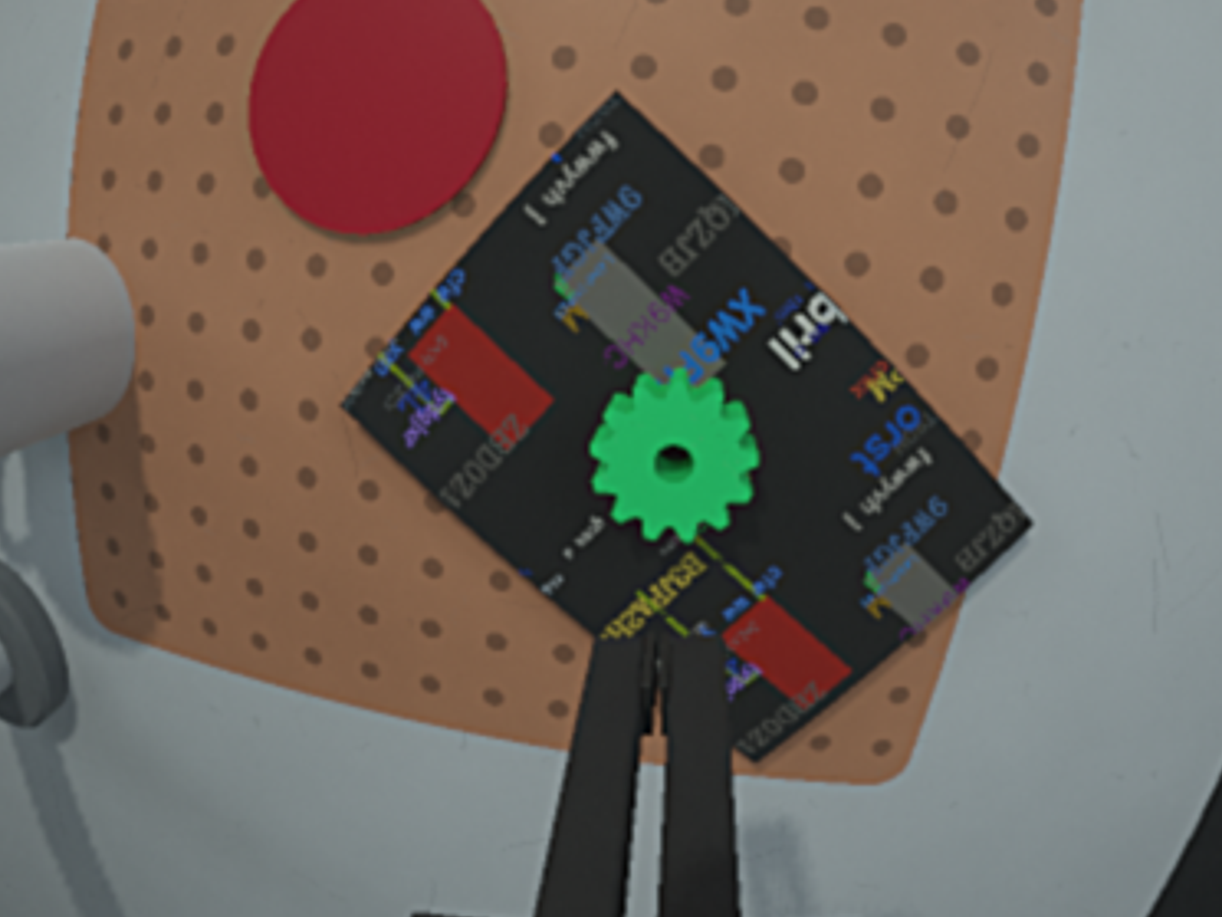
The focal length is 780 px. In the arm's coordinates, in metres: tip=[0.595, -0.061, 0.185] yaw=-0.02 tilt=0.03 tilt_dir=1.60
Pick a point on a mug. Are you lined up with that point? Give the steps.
Mug: pixel (1, 353)
Going straight down, the gripper lands at: (678, 443)
Gap right in the image ~ -0.205 m
Gap up in the image ~ 0.047 m
Image right, in the arm's axes = (cos(yaw), sin(yaw)) = (cos(-0.02), sin(-0.02)) = (1.000, -0.020)
Image up, in the arm's axes = (-sin(yaw), cos(yaw)) = (0.020, 1.000)
Move = gap right * image right + gap up * image up = -0.205 * (1.000, -0.020) + 0.047 * (0.020, 1.000) = (-0.204, 0.051) m
Target = tip + move = (0.595, -0.061) + (-0.204, 0.051) = (0.391, -0.010) m
Distance to move = sqrt((-0.204)**2 + 0.051**2) = 0.210 m
Lined up (within 0.02 m)? 0.210 >= 0.02, so no
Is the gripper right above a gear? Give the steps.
Gear: pixel (671, 481)
Going straight down, the gripper lands at: (678, 443)
Gap right in the image ~ -0.002 m
Gap up in the image ~ -0.006 m
Image right, in the arm's axes = (cos(yaw), sin(yaw)) = (cos(-0.02), sin(-0.02)) = (1.000, -0.020)
Image up, in the arm's axes = (-sin(yaw), cos(yaw)) = (0.020, 1.000)
Move = gap right * image right + gap up * image up = -0.002 * (1.000, -0.020) + (-0.006) * (0.020, 1.000) = (-0.002, -0.006) m
Target = tip + move = (0.595, -0.061) + (-0.002, -0.006) = (0.593, -0.067) m
Distance to move = sqrt((-0.002)**2 + (-0.006)**2) = 0.006 m
Lined up (within 0.02 m)? 0.006 < 0.02, so yes
